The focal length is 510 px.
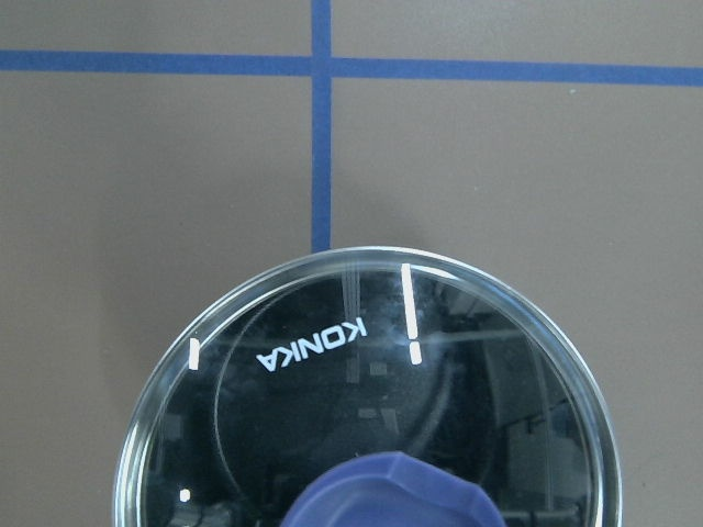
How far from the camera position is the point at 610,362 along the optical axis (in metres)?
0.282

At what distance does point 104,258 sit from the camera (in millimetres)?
262

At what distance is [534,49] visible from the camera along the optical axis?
0.270m

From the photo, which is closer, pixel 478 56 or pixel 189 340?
pixel 189 340

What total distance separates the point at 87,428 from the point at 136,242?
10.1cm

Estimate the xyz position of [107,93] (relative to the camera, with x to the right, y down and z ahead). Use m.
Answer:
(-0.124, -0.087, 0.258)

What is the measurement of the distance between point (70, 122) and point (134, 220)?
5.8 cm

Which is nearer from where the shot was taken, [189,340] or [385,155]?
[189,340]

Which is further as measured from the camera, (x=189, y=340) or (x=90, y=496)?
(x=90, y=496)

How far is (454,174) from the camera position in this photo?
0.889 feet

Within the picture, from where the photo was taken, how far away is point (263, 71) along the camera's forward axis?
0.860 ft

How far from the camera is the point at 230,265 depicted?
26.6cm

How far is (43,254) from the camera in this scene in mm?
260

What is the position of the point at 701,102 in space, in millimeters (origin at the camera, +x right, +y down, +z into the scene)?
(191, -89, 277)

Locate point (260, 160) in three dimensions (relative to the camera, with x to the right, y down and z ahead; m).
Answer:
(-0.047, -0.054, 0.264)

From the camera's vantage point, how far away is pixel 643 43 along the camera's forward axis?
273mm

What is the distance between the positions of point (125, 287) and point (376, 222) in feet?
0.441

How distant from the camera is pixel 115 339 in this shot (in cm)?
26.5

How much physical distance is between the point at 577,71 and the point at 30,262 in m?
0.303

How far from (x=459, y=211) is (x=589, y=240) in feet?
0.241

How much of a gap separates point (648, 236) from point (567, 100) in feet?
0.286
